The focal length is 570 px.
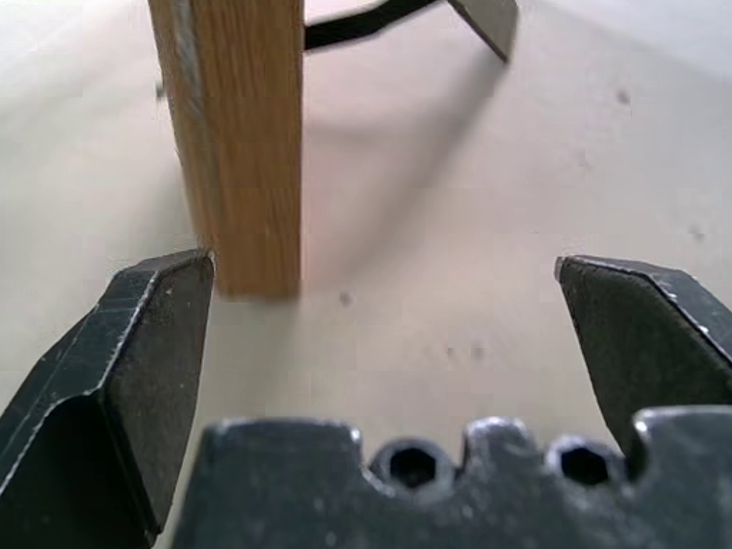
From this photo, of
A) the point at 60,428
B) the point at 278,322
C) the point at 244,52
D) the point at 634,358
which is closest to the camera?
the point at 60,428

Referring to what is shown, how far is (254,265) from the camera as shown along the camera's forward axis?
144 millimetres

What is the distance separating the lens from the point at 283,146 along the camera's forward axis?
130 millimetres

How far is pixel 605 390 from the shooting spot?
0.093 metres

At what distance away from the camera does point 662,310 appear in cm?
7.4

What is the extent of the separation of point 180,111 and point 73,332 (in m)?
0.073

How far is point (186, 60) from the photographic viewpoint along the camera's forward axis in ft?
0.382

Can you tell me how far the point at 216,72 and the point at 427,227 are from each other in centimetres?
7.6

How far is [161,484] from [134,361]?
0.017 metres

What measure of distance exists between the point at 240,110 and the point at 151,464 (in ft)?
0.265

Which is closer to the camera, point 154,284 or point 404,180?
point 154,284

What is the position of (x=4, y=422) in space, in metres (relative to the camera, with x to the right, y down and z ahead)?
(-0.038, 0.016, 0.058)

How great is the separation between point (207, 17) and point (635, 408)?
0.343 feet

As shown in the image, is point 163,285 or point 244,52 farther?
point 244,52

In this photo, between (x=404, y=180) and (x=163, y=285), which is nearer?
(x=163, y=285)

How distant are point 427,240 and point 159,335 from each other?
10.1 centimetres

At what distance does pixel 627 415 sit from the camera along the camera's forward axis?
0.084 m

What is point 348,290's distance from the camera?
15.5 centimetres

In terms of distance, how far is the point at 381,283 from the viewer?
154 mm

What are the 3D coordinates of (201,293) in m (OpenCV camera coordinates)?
(-0.028, 0.003, 0.097)

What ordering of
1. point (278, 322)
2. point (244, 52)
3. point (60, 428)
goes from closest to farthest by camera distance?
point (60, 428), point (244, 52), point (278, 322)

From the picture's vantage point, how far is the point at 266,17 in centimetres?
11.6

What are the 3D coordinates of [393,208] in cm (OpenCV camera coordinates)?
(0.8, -2.0, 17.4)
